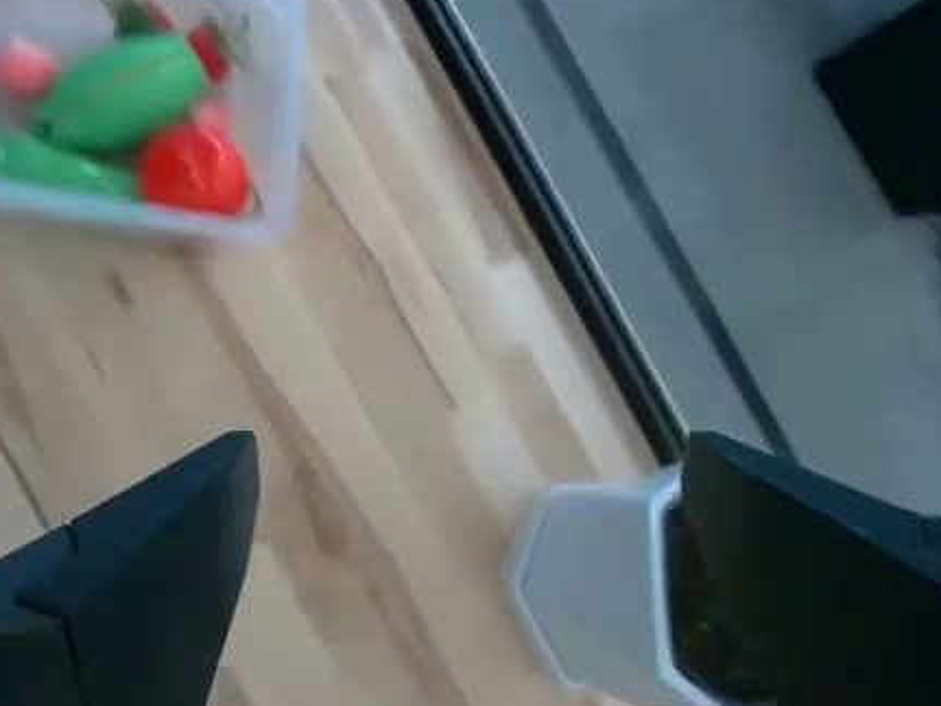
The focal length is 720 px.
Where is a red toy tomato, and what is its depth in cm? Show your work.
Pixel: (193, 171)
Opposite edges: (143, 157), (247, 179)
Size in the image = sqrt((247 - 143)^2 + (179 - 157)^2) = 106 px
True size ≈ 5.2 cm
Depth = focal length * true size / size in the image = 720 * 5.2 / 106 = 35.3 cm
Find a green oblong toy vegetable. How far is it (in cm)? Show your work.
Pixel: (125, 92)
Opposite edges: (44, 134), (198, 57)
Size in the image = sqrt((198 - 44)^2 + (134 - 57)^2) = 172 px
True size ≈ 8.9 cm
Depth = focal length * true size / size in the image = 720 * 8.9 / 172 = 37.3 cm
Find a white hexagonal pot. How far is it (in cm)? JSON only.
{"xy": [586, 565], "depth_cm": 37.5}
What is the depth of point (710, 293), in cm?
190.4
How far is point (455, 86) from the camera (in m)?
0.527
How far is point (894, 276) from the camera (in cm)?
229.1
